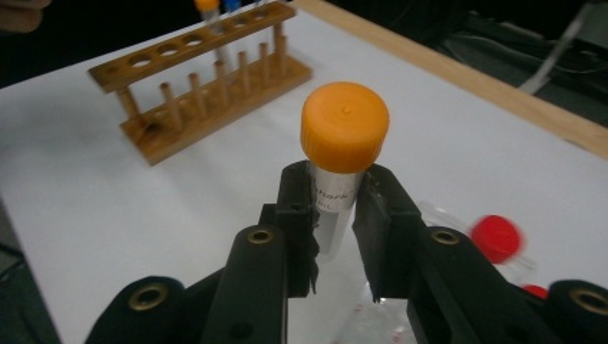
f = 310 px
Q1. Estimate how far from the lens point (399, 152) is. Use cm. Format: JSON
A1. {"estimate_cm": 34.9}

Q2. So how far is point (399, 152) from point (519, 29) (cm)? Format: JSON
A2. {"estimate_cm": 211.3}

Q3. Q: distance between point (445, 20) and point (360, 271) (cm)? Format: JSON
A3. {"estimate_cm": 167.1}

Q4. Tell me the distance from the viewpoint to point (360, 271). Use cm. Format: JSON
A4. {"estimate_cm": 26.0}

